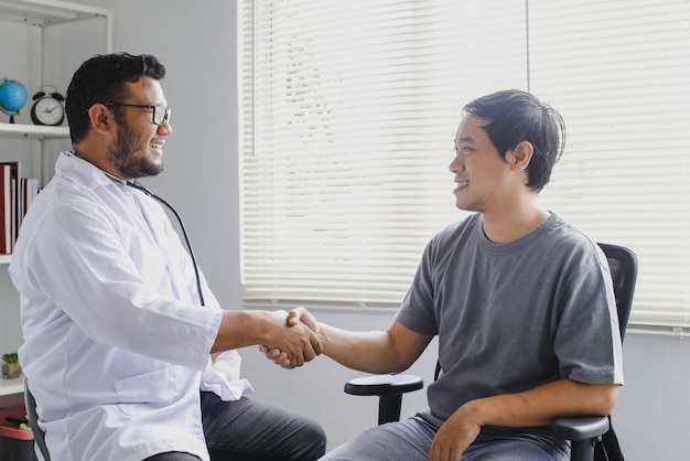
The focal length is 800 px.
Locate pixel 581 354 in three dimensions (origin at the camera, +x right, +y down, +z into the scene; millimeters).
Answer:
(473, 248, 1593)

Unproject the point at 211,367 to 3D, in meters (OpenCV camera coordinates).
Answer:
(-0.34, 0.35, 2.01)

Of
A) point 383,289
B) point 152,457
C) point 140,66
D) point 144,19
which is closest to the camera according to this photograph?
point 152,457

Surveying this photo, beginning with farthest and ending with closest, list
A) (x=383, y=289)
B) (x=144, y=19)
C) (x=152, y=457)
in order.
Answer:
(x=144, y=19)
(x=383, y=289)
(x=152, y=457)

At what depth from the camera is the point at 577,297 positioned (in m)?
1.63

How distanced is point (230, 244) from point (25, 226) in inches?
51.8

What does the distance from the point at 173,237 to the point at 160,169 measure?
18 centimetres

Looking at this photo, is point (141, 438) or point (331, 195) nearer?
point (141, 438)

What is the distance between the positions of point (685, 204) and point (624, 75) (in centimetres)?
41

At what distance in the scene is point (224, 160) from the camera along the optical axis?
120 inches

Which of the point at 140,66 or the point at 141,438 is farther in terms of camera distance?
the point at 140,66

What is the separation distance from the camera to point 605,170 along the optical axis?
92.3 inches

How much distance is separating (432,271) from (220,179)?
134cm

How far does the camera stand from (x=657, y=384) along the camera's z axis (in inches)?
89.4

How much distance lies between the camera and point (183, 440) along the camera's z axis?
1.70 metres

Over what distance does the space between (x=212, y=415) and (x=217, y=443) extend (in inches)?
3.1

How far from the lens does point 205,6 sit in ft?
10.1

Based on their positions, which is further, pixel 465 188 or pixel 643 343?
pixel 643 343

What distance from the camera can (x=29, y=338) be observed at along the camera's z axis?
1761mm

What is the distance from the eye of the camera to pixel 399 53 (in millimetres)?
2719

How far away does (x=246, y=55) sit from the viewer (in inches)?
119

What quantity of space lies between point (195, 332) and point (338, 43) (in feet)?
4.86

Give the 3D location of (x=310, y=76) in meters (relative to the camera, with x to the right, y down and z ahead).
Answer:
(-0.13, -0.56, 2.88)
